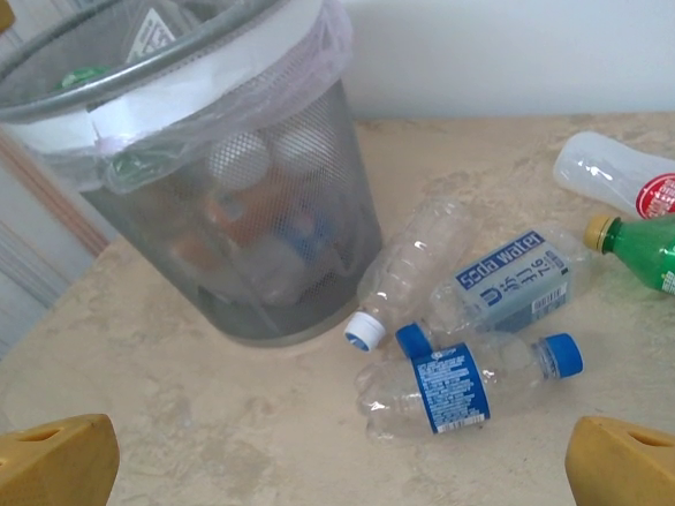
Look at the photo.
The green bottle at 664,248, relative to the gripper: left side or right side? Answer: right
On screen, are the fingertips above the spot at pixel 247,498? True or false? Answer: true
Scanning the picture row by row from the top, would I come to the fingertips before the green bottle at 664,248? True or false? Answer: false
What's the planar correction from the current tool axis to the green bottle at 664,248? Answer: 23.3 cm right, 5.8 cm down
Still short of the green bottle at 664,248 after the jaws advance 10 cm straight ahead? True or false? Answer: true
